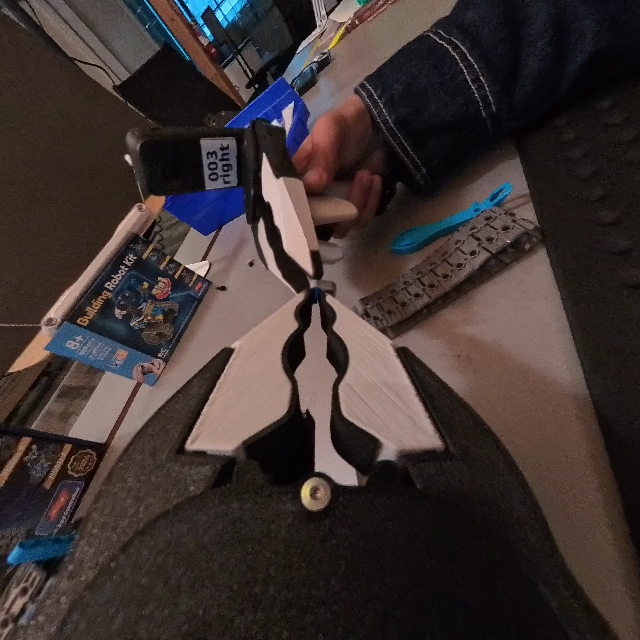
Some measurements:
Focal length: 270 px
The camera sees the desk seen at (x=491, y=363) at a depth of 7in.
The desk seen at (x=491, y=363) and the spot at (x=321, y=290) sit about 5in from each other.
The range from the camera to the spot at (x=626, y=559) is 4in.
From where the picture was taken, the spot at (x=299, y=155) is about 8in away.
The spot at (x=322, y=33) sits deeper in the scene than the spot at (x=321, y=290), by 37in.
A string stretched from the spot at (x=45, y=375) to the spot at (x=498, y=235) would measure 171in.
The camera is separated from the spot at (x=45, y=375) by 119in.
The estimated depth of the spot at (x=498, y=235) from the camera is 7in.
